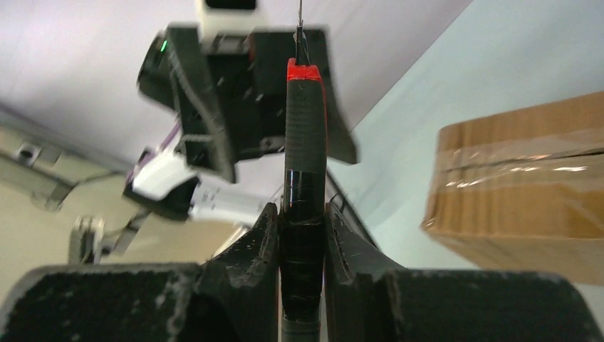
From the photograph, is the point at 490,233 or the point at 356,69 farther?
the point at 356,69

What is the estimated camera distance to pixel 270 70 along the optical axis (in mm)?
244

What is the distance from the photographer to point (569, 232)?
0.779 ft

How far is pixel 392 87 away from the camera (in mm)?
859

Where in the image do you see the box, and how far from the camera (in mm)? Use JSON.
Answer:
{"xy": [520, 193], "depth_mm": 270}

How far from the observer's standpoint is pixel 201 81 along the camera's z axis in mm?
204

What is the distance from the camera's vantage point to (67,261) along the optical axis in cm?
90.5

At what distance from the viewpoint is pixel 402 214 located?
59.7cm

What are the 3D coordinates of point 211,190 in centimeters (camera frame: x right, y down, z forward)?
(-17.6, 3.6, 57.7)

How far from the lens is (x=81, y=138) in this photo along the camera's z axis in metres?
0.704

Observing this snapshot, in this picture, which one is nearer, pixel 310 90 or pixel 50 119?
pixel 310 90

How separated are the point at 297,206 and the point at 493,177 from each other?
25.0 centimetres

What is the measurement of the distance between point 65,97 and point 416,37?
84.2 cm

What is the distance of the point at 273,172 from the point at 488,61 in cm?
60.6

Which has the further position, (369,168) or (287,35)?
(369,168)

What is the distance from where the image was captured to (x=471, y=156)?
12.48 inches

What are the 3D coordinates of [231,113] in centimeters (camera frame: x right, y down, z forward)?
(-5.8, -4.6, 24.4)

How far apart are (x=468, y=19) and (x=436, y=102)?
22.7 centimetres
